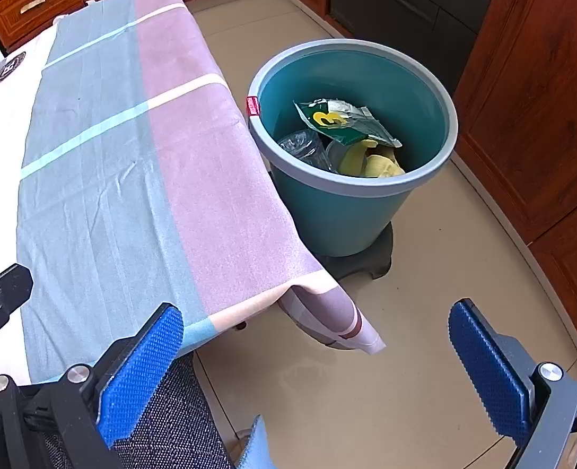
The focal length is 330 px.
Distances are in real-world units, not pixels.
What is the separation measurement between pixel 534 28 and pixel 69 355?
0.72 metres

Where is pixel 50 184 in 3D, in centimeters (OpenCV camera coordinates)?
(-21.7, -4.0, 23.5)

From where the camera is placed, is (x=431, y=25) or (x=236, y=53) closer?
(x=431, y=25)

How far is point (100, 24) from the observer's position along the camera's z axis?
36.1 cm

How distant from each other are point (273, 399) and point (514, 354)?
2.048 feet

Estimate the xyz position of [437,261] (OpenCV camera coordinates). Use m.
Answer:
(0.342, 0.065, 0.694)

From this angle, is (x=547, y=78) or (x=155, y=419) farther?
(x=547, y=78)

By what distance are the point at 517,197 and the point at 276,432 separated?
0.71 metres

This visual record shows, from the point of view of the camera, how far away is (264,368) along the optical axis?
63.3cm

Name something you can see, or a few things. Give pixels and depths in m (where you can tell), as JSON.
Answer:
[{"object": "green wrapper", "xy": [348, 121], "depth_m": 0.418}, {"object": "grey chair seat", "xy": [173, 434], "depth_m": 0.207}, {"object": "banana peel", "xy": [369, 164], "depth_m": 0.372}, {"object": "teal bin", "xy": [348, 201]}, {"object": "clear plastic bottle", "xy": [303, 145]}]

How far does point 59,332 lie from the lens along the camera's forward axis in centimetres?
18.2

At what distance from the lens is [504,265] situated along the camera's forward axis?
67.3cm

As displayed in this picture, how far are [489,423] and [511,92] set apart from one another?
70.0 centimetres

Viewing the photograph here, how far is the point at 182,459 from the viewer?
0.636ft

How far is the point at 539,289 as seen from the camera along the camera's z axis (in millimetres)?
636

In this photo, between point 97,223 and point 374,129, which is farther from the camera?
point 374,129

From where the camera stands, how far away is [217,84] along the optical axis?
0.887ft

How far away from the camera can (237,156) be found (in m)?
0.23
